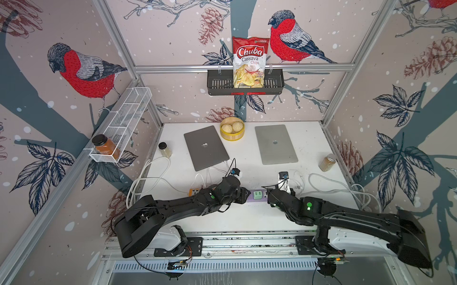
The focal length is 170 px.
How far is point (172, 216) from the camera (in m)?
0.473
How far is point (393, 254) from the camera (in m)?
0.472
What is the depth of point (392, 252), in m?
0.464
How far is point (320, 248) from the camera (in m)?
0.643
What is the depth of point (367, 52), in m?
0.870
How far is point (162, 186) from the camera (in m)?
0.929
